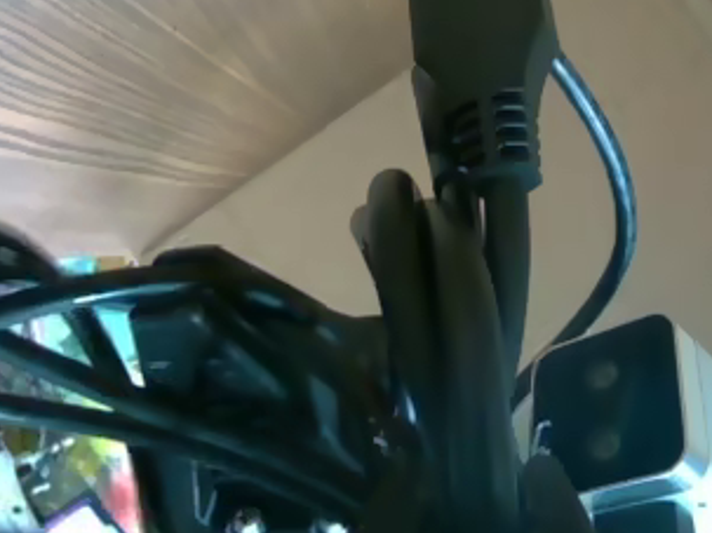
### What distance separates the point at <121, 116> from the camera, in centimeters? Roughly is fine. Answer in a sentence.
The camera is separated from the point at <121, 116> by 60 cm.

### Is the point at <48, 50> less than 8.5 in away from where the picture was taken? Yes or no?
No.

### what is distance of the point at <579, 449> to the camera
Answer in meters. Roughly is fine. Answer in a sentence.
The point at <579, 449> has a depth from the camera of 0.18 m.

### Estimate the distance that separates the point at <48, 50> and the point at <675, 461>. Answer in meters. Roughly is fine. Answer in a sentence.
The point at <48, 50> and the point at <675, 461> sit about 0.42 m from each other.

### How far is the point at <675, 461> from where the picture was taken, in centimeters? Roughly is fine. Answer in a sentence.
Along the camera's viewing axis, the point at <675, 461> is 16 cm out.

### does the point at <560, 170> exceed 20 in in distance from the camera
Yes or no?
Yes.

